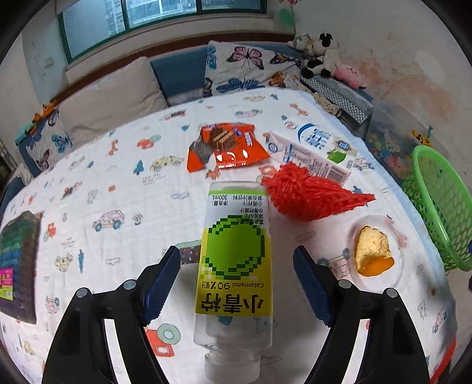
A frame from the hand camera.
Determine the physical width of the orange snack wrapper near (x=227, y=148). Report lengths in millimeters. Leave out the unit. 89
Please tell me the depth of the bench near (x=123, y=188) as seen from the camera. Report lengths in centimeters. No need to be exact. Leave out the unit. 22
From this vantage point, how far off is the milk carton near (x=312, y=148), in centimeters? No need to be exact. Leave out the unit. 19
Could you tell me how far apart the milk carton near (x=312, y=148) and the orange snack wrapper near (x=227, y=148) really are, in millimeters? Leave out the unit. 102
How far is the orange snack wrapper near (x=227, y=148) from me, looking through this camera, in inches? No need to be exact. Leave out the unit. 9
